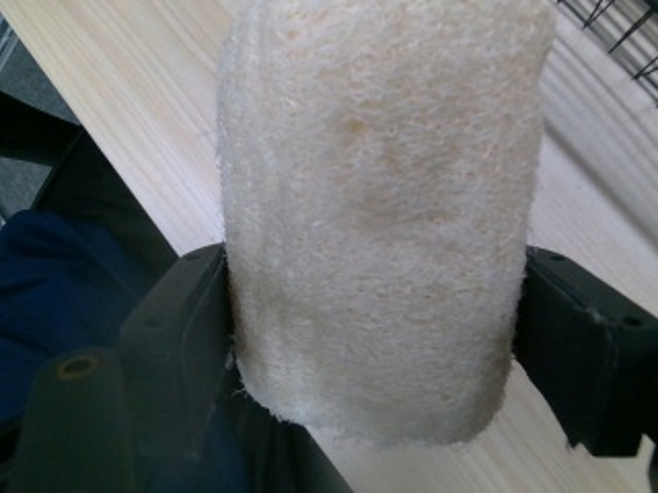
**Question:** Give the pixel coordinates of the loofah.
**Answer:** (x=377, y=206)

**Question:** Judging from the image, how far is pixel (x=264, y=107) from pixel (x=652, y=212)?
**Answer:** 168 millimeters.

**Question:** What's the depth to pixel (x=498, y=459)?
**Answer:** 200 millimeters.

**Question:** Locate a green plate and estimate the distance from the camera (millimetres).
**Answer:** No green plate in this image.

